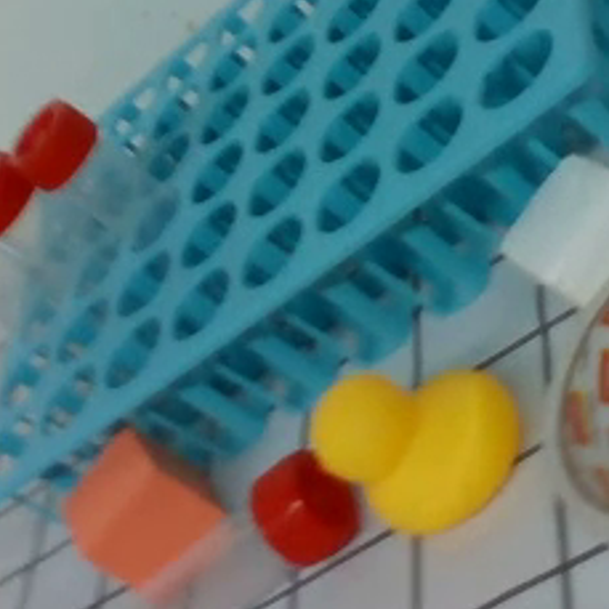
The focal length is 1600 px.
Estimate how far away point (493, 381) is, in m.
0.415
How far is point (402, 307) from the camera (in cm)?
47.9
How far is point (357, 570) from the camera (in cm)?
43.0
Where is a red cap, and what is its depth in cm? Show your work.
Location: (59, 136)
Opposite edges: (25, 174), (83, 115)
Span in the image = √((83 - 25)² + (174 - 115)²) = 83 px
Actual span ≈ 2.9 cm
Depth = focal length × actual span / span in the image = 1600 × 2.9 / 83 = 55.9 cm
